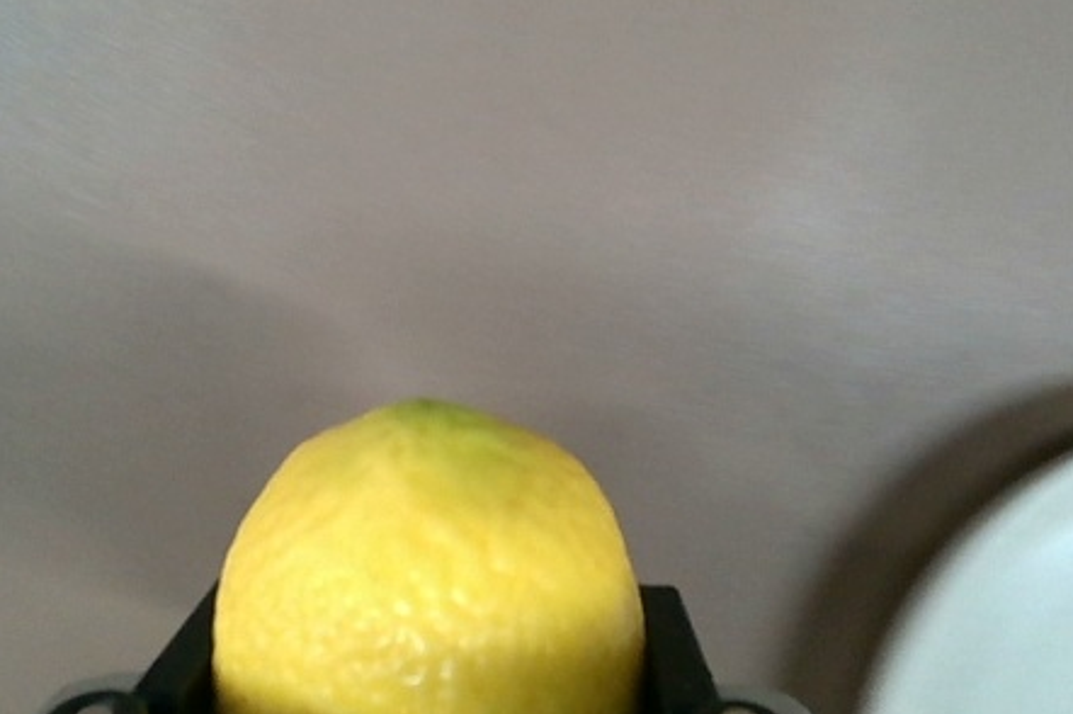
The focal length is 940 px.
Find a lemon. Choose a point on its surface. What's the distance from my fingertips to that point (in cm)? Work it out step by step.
Where the fingertips would meet: pixel (446, 652), depth ≈ 16.4 cm
Lemon: pixel (430, 642), depth ≈ 10.9 cm
Ahead = object depth - fingertip depth = 10.9 - 16.4 = -5.5 cm
Right of the fingertips ≈ 0.2 cm
Down from the fingertips ≈ -2.2 cm
Straight-line distance = √(ahead² + right² + down²) = √((-5.5)² + 0.2² + (-2.2)²) = 5.9 cm
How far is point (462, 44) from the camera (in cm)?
22.4
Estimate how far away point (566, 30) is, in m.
0.227
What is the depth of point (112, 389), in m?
0.223
